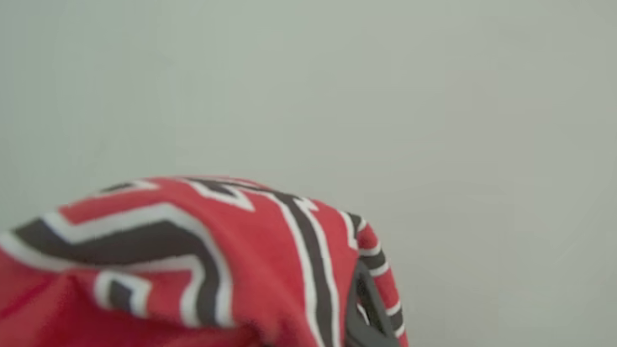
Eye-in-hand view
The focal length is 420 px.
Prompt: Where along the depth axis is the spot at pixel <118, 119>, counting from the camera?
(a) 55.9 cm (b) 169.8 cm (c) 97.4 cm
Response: a

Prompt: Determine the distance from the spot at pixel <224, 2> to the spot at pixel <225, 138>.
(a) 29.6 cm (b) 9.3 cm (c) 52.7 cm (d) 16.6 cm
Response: d

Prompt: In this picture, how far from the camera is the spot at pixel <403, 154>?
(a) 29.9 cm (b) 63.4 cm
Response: b

